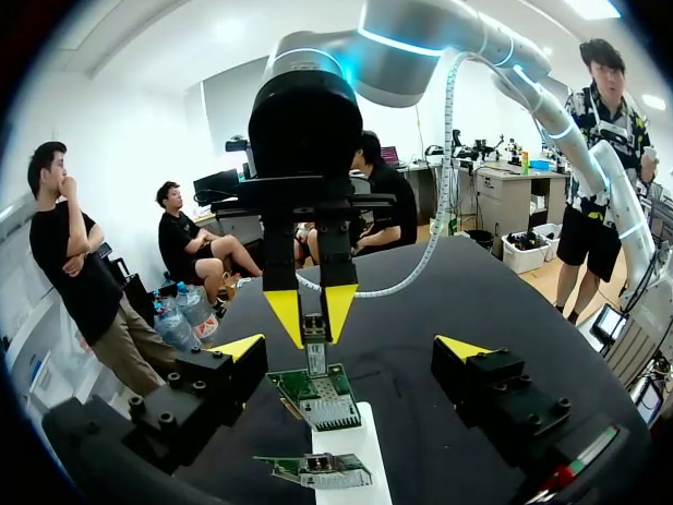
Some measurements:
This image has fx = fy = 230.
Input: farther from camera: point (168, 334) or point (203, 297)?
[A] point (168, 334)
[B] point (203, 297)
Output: [B]
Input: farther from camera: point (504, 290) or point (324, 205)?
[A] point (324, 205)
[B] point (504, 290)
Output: [B]
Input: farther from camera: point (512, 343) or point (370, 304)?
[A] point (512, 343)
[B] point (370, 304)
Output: [B]
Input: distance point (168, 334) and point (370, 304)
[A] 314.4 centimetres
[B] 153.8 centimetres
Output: [B]
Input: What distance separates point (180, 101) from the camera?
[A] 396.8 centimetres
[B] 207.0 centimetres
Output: [B]
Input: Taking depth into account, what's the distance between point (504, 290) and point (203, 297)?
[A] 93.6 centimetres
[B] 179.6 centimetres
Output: [B]
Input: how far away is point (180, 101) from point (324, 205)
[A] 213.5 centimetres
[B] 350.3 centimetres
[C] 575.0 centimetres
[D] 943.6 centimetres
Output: [B]
